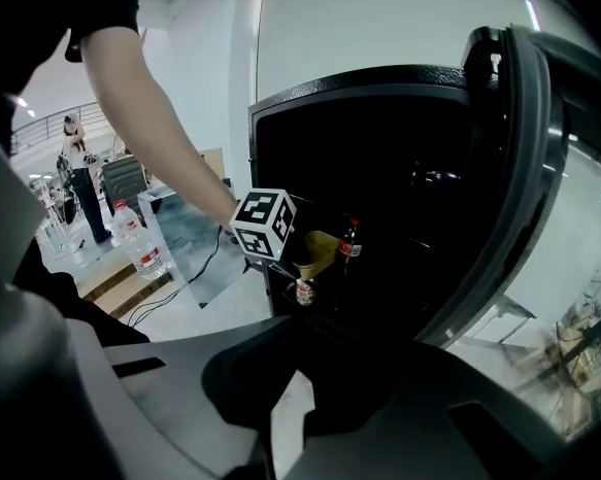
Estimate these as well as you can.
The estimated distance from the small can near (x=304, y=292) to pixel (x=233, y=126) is 43.0in.
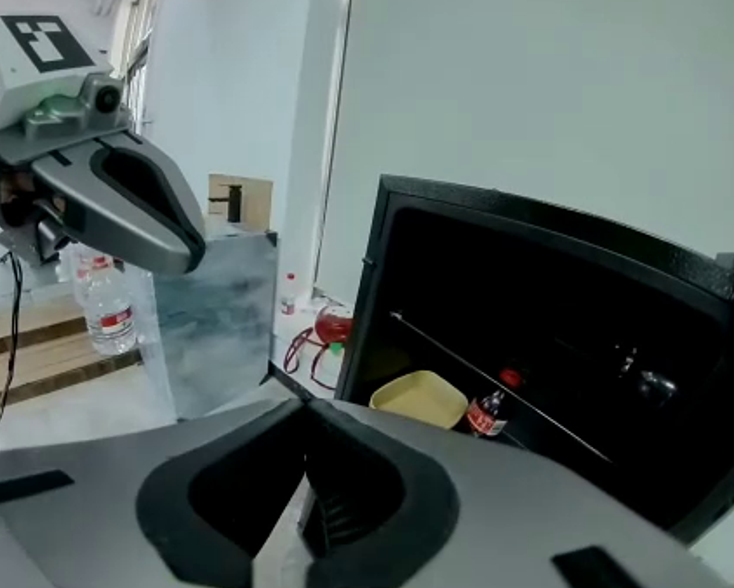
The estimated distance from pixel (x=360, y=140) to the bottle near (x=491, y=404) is 42.2in.
